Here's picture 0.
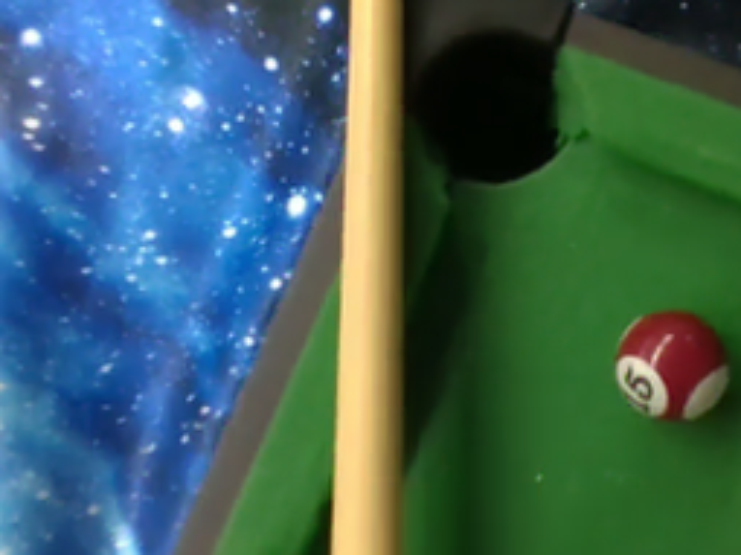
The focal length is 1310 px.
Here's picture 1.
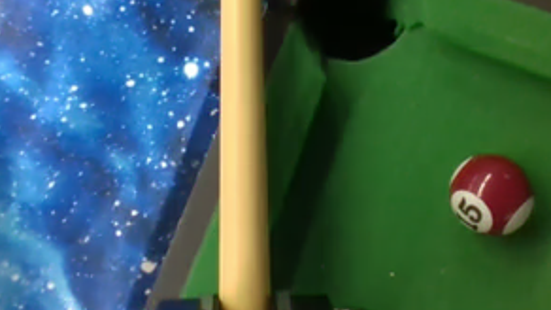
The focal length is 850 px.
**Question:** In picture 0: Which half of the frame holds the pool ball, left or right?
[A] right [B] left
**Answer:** [A]

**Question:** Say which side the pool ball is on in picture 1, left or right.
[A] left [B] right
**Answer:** [B]

